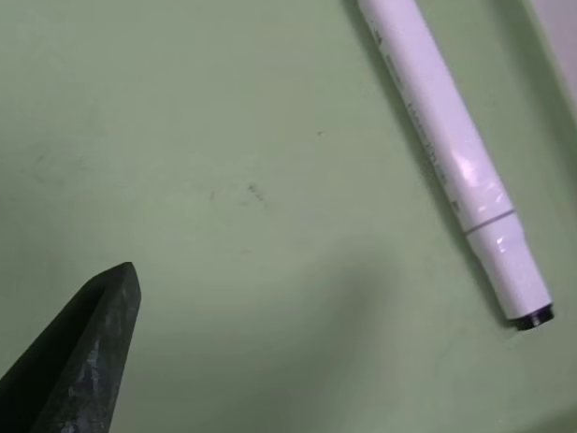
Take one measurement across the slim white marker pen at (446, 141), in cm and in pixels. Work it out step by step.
Real span ≈ 1.8 cm
Edge pixels: (424, 152), (476, 128)
Apparent span = √((476 - 424)² + (152 - 128)²) = 57 px
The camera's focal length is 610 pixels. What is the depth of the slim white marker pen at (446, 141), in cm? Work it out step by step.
Distance = focal length · real span / apparent span = 610 · 1.8 / 57 = 19.3 cm
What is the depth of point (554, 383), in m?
0.20
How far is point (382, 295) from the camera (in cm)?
20.1
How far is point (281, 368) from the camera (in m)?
0.20
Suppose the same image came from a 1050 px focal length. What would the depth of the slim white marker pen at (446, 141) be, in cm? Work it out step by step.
Distance = focal length · real span / apparent span = 1050 · 1.8 / 57 = 33.2 cm
